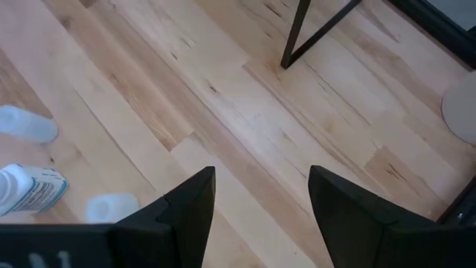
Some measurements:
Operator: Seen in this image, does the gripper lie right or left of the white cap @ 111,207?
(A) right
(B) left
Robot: A
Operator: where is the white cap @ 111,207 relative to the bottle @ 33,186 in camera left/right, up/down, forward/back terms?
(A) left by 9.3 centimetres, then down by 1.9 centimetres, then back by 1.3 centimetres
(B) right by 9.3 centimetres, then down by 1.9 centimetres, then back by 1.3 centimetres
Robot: B
